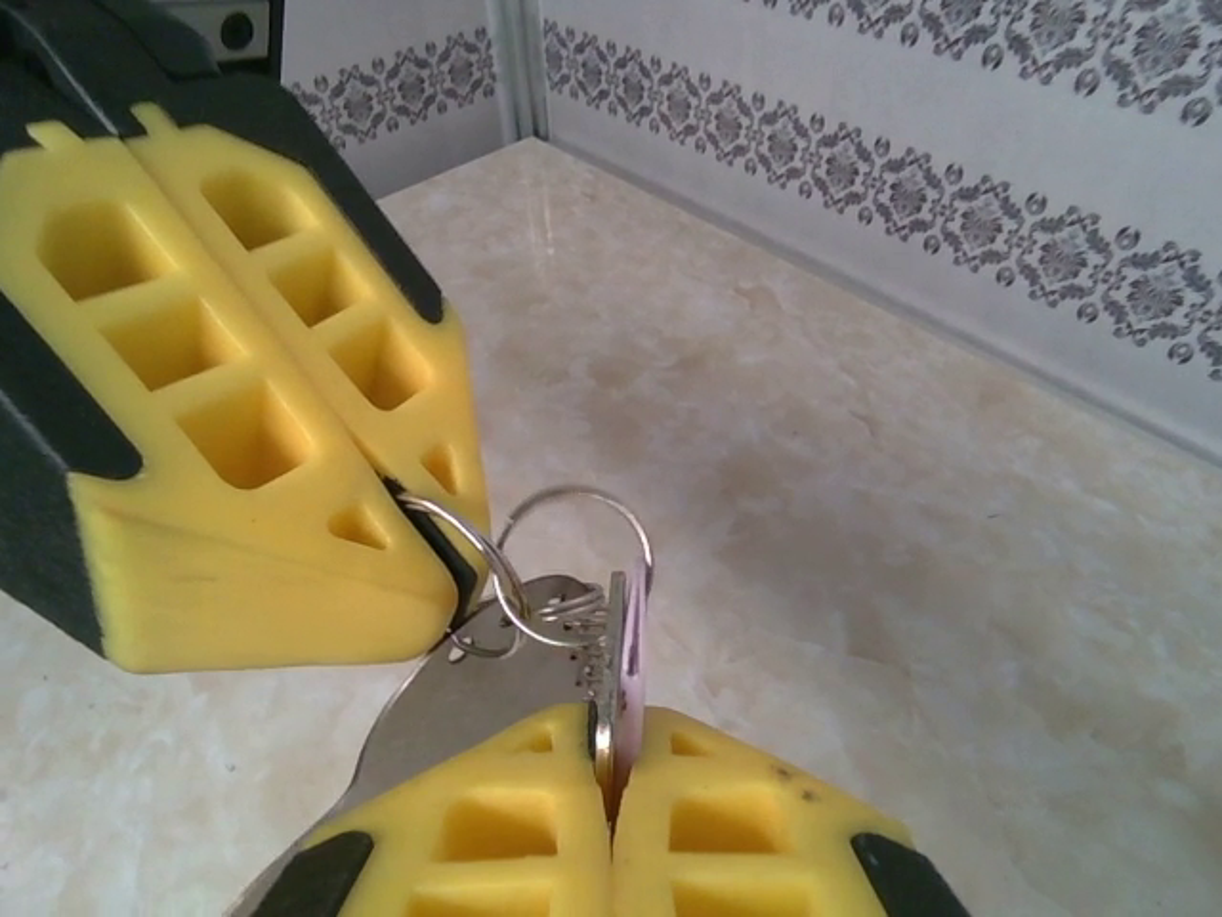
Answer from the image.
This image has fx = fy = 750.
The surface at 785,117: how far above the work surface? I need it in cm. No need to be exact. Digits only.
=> 9
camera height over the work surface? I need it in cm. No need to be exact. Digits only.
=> 35
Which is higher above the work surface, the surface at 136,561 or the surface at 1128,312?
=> surface at 136,561
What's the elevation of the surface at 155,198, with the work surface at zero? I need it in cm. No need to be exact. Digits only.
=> 32
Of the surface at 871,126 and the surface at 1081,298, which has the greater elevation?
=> surface at 871,126
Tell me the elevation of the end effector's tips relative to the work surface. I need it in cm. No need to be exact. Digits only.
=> 26
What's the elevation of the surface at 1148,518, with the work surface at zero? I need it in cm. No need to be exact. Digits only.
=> 0
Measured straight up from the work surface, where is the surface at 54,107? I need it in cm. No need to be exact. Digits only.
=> 32
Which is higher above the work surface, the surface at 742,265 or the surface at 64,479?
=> surface at 64,479
